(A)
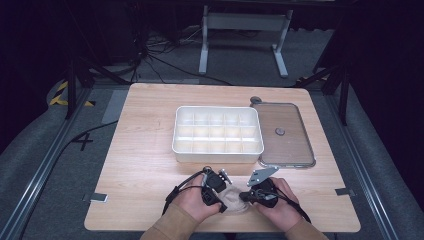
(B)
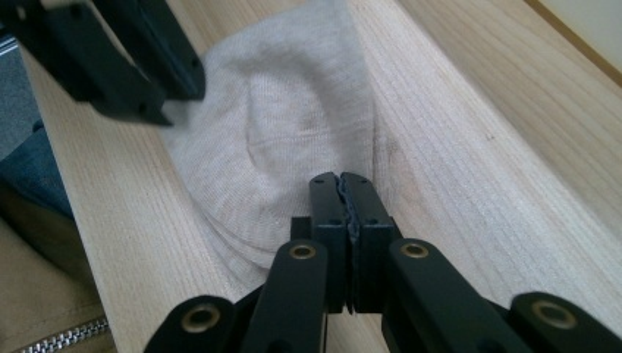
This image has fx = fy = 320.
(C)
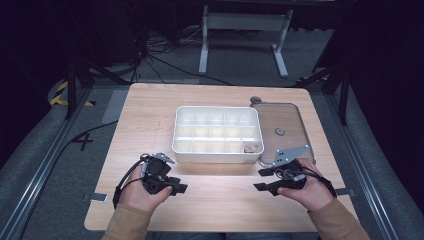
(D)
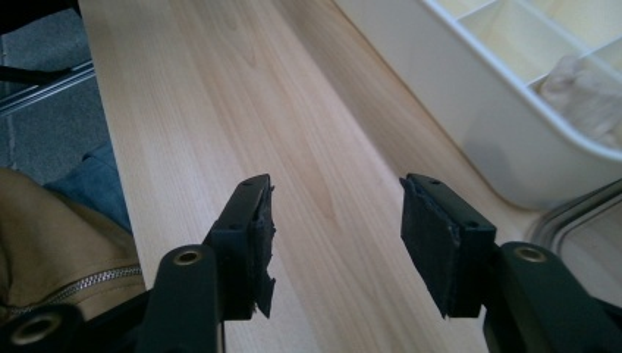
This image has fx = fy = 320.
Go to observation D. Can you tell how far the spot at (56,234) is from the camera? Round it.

24 cm.

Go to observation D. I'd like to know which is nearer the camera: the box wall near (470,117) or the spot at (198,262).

The spot at (198,262).

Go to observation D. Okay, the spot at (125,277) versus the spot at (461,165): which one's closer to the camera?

The spot at (461,165).

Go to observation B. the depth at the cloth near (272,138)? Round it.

11 cm.

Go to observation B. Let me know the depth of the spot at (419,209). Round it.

12 cm.

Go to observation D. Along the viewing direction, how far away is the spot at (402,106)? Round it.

22 cm.

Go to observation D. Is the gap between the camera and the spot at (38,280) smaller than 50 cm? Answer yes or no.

Yes.

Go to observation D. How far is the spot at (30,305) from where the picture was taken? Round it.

22 cm.

